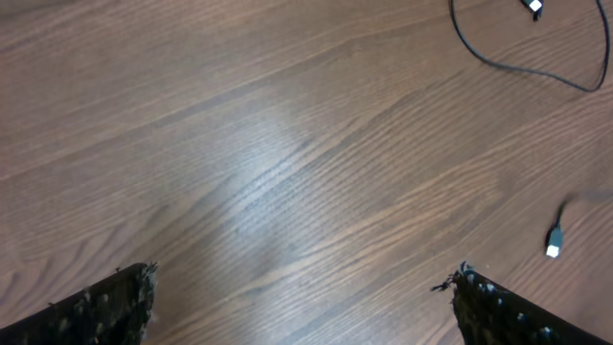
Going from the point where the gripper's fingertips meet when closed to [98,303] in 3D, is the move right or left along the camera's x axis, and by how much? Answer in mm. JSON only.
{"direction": "left", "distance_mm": 48}

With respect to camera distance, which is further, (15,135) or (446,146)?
(446,146)

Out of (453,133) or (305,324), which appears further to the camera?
(453,133)

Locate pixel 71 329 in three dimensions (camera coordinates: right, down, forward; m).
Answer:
(-0.049, 0.032, 0.064)

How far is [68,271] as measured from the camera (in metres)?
0.309

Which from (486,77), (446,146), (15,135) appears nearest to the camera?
(15,135)

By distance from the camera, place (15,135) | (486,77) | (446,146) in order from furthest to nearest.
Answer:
(486,77), (446,146), (15,135)

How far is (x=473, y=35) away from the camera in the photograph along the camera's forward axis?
0.481 metres

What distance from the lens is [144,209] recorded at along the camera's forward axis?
0.334 metres

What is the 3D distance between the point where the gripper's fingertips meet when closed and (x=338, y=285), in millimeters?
295

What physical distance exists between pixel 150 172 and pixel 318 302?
0.789ft

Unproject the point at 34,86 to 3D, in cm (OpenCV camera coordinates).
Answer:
(-29.2, -9.2, 32.8)

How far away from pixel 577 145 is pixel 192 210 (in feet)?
1.928

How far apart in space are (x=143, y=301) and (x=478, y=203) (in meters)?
0.448

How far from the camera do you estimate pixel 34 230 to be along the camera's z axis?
1.010 feet

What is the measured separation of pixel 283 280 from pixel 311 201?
0.097 meters

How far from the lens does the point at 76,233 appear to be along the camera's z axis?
31.6 cm

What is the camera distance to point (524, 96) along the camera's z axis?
0.486 metres

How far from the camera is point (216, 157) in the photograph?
36.1 centimetres

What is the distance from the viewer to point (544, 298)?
43.6 centimetres

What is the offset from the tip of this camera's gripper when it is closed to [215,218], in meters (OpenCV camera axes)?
(-0.103, 0.017, 0.255)

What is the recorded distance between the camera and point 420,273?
0.398 m

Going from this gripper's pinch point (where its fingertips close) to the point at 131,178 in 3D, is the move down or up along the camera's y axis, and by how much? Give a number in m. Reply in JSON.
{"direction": "up", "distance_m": 0.027}

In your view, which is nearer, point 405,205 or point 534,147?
point 405,205

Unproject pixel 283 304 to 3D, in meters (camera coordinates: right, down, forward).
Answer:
(-0.027, 0.149, 0.353)

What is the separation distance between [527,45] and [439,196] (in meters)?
0.314

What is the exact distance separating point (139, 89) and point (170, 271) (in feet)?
0.679
